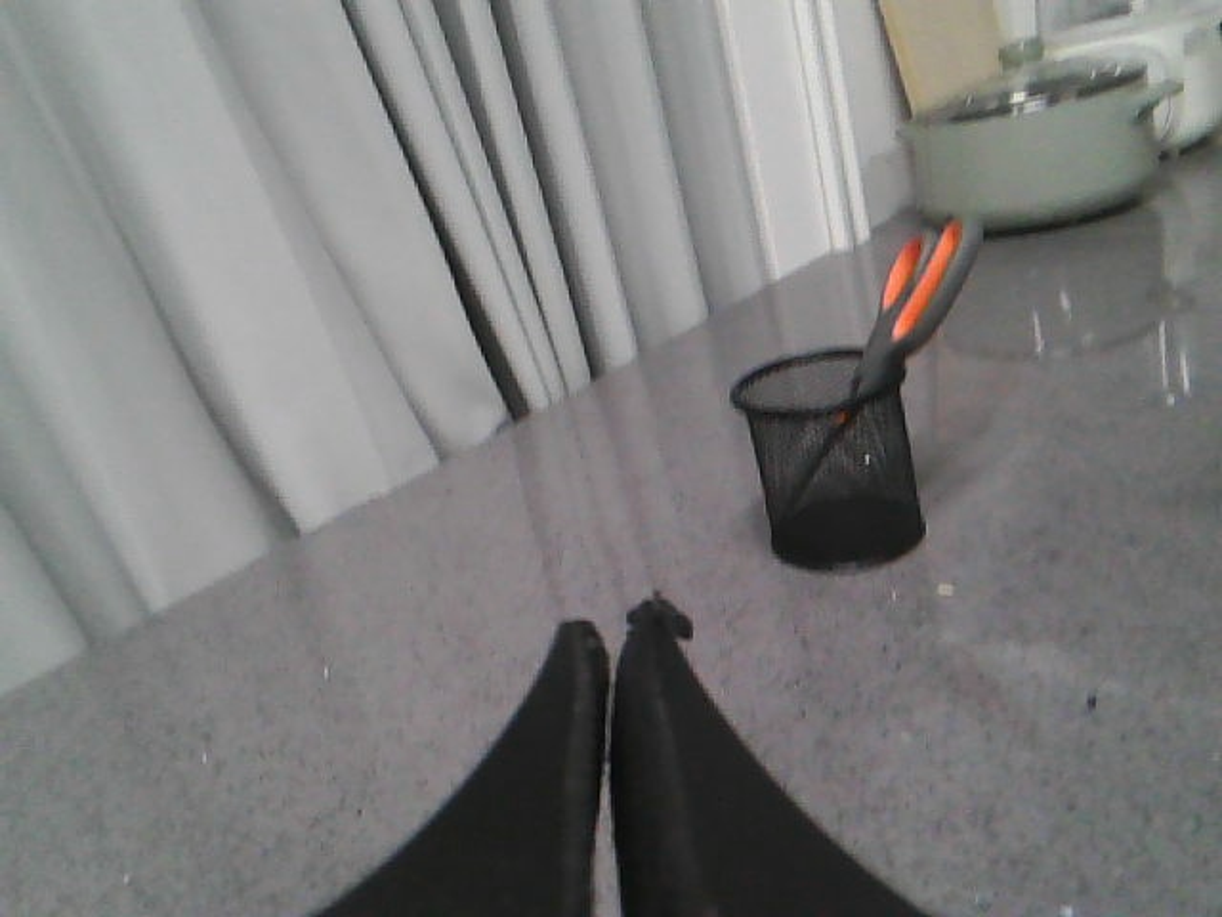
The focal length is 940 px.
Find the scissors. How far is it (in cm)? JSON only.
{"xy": [927, 276], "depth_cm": 46.6}
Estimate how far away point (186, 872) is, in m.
0.393
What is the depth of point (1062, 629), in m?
0.404
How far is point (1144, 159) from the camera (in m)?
0.995
